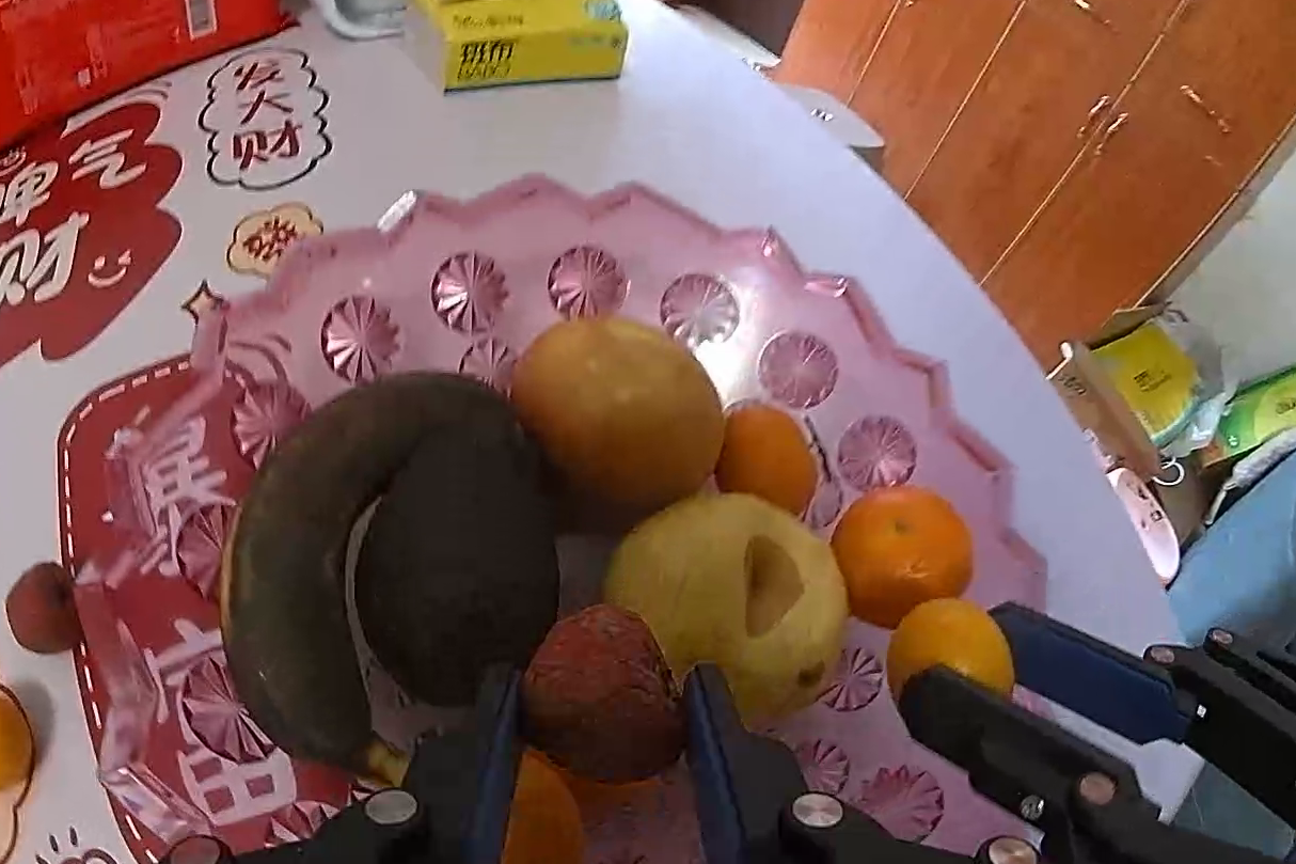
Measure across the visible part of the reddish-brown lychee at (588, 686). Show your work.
Actual size ≈ 3.2 cm
Edge pixels: (556, 624), (639, 782)
Size in the image = sqrt((639 - 556)^2 + (782 - 624)^2) = 178 px
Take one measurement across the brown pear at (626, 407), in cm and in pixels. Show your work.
Actual size ≈ 5.3 cm
Edge pixels: (548, 458), (698, 361)
Size in the image = sqrt((698 - 548)^2 + (458 - 361)^2) = 179 px
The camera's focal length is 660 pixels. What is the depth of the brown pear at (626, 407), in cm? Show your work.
Depth = focal length * actual size / size in the image = 660 * 5.3 / 179 = 19.5 cm
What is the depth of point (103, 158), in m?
0.29
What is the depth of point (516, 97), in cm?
36.7
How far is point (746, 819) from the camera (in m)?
0.08
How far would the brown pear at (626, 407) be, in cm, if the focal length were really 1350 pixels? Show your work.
Depth = focal length * actual size / size in the image = 1350 * 5.3 / 179 = 40.0 cm
